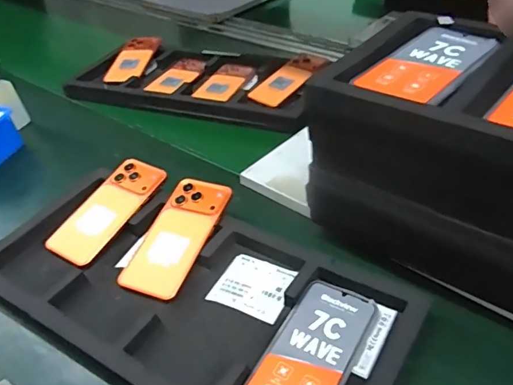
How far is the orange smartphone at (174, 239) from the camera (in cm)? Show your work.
Opposite edges: (206, 181), (141, 293)
Actual size parallel to the image plane ≈ 15.6 cm
Size in pixels = √((206 − 141)² + (293 − 181)²) = 129 px
Focal length ≈ 450 px
Depth = focal length × actual size / size in pixels = 450 × 15.6 / 129 = 54.4 cm
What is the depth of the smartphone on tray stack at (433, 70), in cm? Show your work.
Opposite edges: (350, 83), (498, 42)
Actual size parallel to the image plane ≈ 15.1 cm
Size in pixels = √((498 − 350)² + (83 − 42)²) = 154 px
Depth = focal length × actual size / size in pixels = 450 × 15.1 / 154 = 44.1 cm
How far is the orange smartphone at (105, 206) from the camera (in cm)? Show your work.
Opposite edges: (148, 164), (62, 257)
Actual size parallel to the image plane ≈ 16.6 cm
Size in pixels = √((148 − 62)² + (257 − 164)²) = 127 px
Depth = focal length × actual size / size in pixels = 450 × 16.6 / 127 = 58.8 cm
